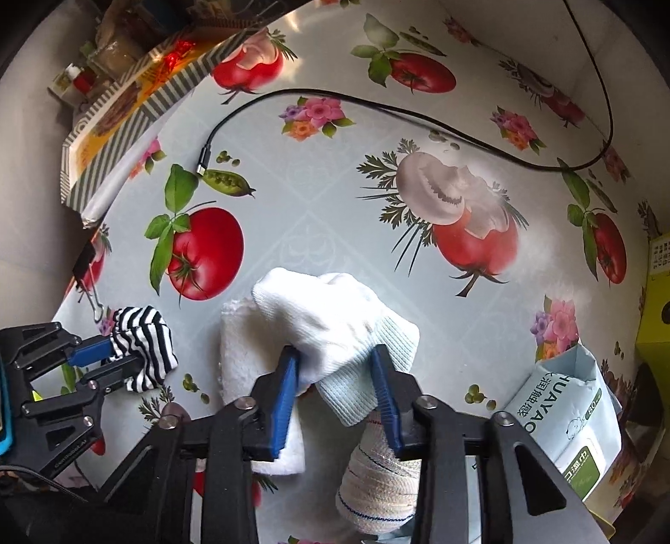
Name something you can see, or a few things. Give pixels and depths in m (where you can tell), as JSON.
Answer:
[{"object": "rolled white towel", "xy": [240, 349], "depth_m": 0.125}, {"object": "white sock", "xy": [325, 311], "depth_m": 0.110}, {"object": "wipes pack", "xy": [575, 417]}, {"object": "black cable", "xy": [375, 107]}]

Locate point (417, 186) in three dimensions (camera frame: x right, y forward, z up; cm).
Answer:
(5.5, 16.2, 5.7)

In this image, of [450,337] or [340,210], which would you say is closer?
[450,337]

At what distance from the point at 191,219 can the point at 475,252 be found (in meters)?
0.201

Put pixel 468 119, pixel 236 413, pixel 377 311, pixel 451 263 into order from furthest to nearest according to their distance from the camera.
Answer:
pixel 468 119 > pixel 451 263 > pixel 377 311 > pixel 236 413

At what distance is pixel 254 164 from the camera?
0.177m

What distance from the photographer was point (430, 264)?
0.150m

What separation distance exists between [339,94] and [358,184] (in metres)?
0.095

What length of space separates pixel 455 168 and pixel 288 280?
5.52 inches

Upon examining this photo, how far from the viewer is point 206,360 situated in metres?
0.151

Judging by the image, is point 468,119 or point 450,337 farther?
point 468,119

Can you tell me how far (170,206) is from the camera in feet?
0.589

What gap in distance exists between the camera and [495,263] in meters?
0.146

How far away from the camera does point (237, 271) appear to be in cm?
16.1

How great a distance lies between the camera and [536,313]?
136mm

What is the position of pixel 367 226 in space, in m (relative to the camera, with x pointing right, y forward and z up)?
(0.020, 0.158, 0.028)

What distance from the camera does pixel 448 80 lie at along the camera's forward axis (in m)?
0.184

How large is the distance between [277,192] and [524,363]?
0.665 feet
